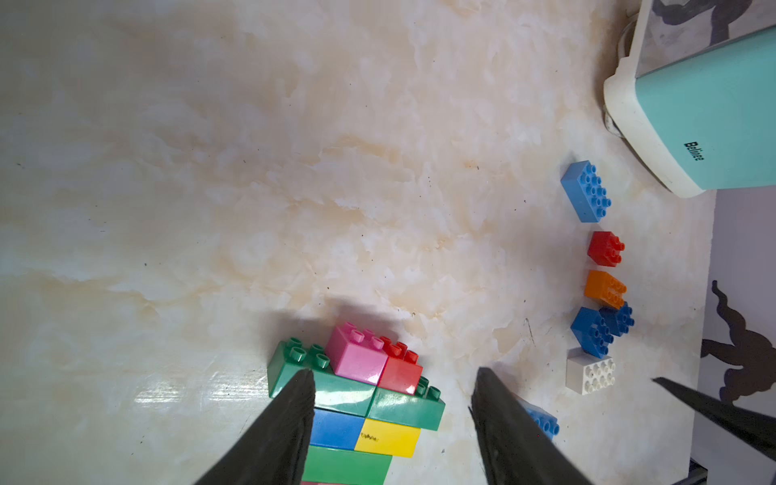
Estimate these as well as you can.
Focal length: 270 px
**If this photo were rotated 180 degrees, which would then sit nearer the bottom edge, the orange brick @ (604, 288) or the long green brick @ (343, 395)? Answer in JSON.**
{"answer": "the orange brick"}

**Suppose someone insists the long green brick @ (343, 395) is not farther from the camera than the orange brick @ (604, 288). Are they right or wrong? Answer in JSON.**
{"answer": "right"}

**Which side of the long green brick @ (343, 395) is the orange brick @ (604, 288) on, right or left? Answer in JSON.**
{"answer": "right"}

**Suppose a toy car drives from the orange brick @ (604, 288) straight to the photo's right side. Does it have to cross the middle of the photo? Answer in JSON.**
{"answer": "no"}

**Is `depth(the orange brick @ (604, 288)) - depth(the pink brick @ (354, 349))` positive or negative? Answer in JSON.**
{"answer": "positive"}

